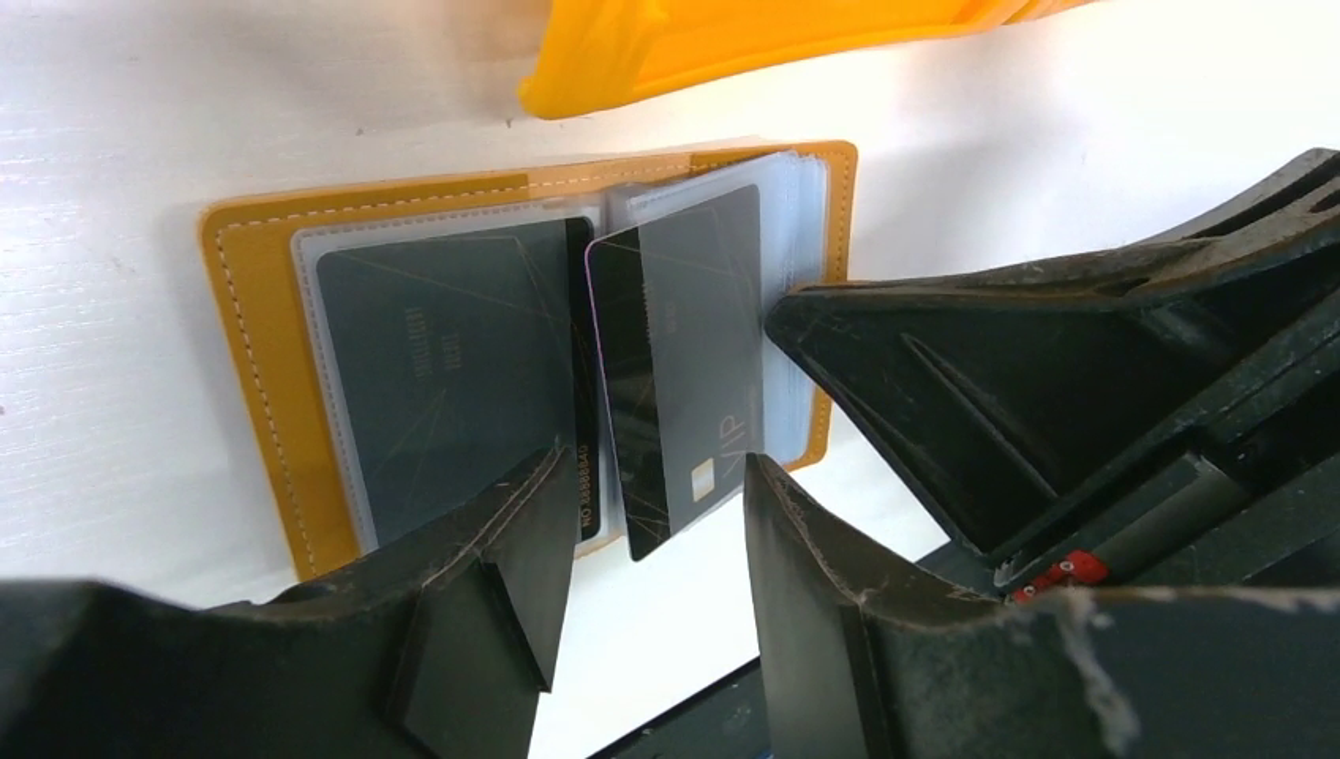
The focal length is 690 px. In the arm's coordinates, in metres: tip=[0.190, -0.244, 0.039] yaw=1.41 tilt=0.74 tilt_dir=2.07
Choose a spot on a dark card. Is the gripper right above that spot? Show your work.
Dark card: pixel (680, 317)
Where the gripper would land: (603, 419)
Gap right in the image ~ 0.024 m
Gap up in the image ~ 0.021 m
Image right, in the arm's axes = (cos(yaw), sin(yaw)) = (cos(1.41), sin(1.41)) = (0.160, 0.987)
Image up, in the arm's axes = (-sin(yaw), cos(yaw)) = (-0.987, 0.160)
Move = gap right * image right + gap up * image up = 0.024 * (0.160, 0.987) + 0.021 * (-0.987, 0.160) = (-0.017, 0.027) m
Goal = tip + move = (0.190, -0.244) + (-0.017, 0.027) = (0.173, -0.217) m
Distance to move = sqrt((-0.017)**2 + 0.027**2) = 0.032 m
Lined up (within 0.02 m)? 0.032 >= 0.02, so no
